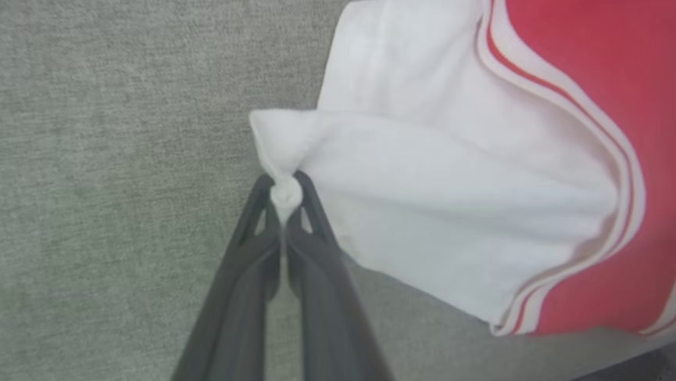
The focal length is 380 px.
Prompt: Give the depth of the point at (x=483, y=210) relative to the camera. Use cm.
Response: 12.8 cm.

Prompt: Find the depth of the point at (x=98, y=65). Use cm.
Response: 11.3 cm.

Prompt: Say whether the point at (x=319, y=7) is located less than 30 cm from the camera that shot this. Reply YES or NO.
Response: YES.

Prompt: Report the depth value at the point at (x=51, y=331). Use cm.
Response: 11.7 cm.

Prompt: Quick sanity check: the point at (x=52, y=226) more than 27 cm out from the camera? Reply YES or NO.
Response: NO.

